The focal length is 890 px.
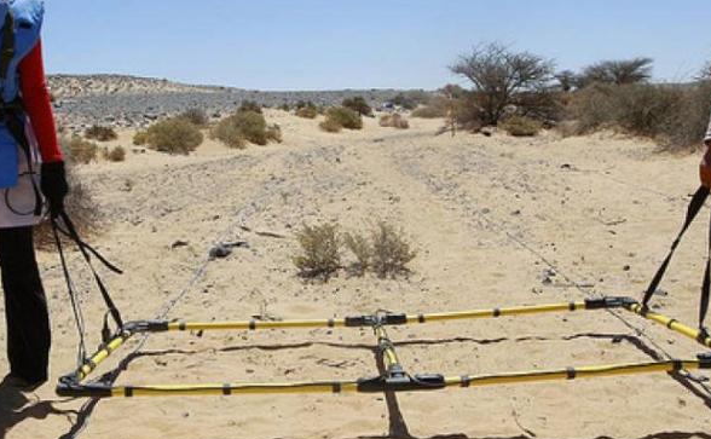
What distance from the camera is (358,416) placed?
4054 millimetres

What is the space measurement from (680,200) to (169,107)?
3995 centimetres

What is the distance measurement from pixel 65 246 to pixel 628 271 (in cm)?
515

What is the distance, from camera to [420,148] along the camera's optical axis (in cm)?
2106

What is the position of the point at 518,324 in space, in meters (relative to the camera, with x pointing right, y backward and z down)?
(1.00, -5.47, 0.64)

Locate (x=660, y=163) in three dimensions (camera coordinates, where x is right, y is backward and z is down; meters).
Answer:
(5.13, -14.85, -0.94)

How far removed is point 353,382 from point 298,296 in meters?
2.48

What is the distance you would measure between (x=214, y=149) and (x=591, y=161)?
34.0ft

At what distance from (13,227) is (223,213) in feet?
21.0

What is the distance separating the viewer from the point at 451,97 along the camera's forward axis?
3233 centimetres

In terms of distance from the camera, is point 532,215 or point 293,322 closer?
point 293,322

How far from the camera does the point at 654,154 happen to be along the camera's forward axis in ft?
53.9

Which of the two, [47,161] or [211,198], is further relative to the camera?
[211,198]

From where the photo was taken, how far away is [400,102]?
55734mm

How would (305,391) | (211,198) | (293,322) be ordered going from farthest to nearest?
(211,198) → (293,322) → (305,391)

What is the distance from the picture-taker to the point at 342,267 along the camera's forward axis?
7162 mm

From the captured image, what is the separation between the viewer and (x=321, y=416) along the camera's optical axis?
409 centimetres

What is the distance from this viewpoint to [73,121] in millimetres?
35203

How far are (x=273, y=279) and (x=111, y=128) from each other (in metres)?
20.1

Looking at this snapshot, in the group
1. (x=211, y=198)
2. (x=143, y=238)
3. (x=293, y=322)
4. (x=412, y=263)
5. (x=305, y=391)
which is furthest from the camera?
(x=211, y=198)

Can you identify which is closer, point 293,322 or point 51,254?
point 293,322

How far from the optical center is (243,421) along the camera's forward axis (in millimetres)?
4054

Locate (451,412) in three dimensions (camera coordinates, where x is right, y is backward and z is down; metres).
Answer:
(0.43, -4.04, 0.87)
